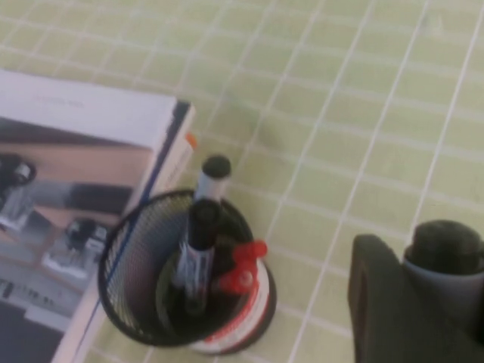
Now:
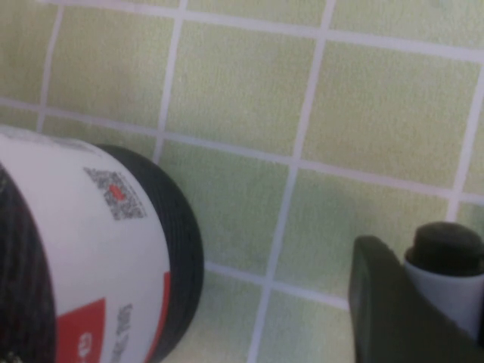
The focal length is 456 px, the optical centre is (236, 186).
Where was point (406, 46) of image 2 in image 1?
[382, 225]
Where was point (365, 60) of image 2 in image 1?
[364, 227]
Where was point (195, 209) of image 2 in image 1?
[277, 280]
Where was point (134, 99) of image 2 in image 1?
[255, 225]
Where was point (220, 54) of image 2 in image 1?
[300, 213]
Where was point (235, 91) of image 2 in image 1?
[304, 229]
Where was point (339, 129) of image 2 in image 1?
[350, 254]
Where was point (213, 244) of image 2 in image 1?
[283, 298]
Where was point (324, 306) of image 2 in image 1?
[334, 335]
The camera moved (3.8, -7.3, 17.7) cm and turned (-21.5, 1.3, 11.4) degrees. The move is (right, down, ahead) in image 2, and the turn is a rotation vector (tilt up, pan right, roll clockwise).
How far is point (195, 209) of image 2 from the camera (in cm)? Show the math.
Same point in image 1: (277, 280)
Lens distortion: small
Corrected for the turn = (277, 280) rotated by (21.5, -1.3, -11.4) degrees = (267, 99)
Parallax in y = 99 - 209 = -110 px
Pixels from centre = 99 - 186 = -87 px
Depth = (focal length · move down - pixels from centre · move ahead) / parallax = (456 · (-7.3) - (-87) · 17.7) / (-110) = (-3328.8 - (-1539.9)) / (-110) = -1788.9 / (-110) = 16.3 cm
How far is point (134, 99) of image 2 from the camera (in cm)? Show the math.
Same point in image 1: (255, 225)
Lens distortion: small
Corrected for the turn = (255, 225) rotated by (21.5, -1.3, -11.4) degrees = (235, 47)
Parallax in x = 235 - 134 = 101 px
Pixels from centre = 235 - 236 = -1 px
Depth = (focal length · move right - pixels from centre · move ahead) / parallax = (456 · 3.8 - (-1) · 17.7) / 101 = (1732.8 - (-17.7)) / 101 = 1750.5 / 101 = 17.3 cm
